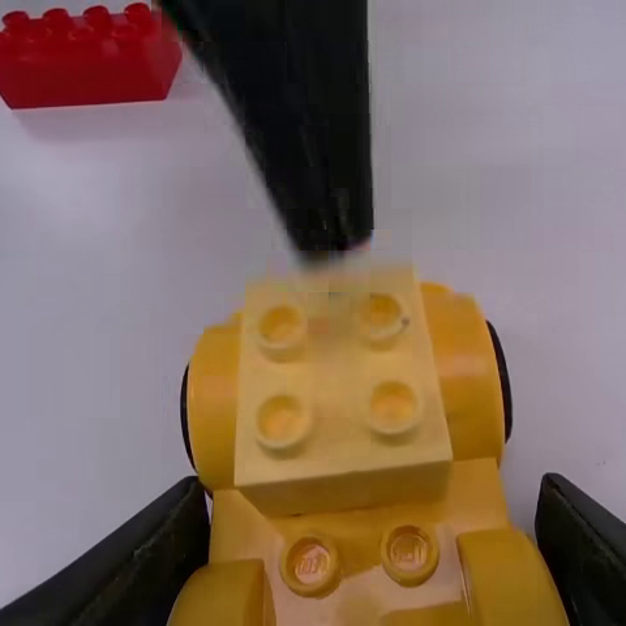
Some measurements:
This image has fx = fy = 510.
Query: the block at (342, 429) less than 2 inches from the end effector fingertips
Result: yes
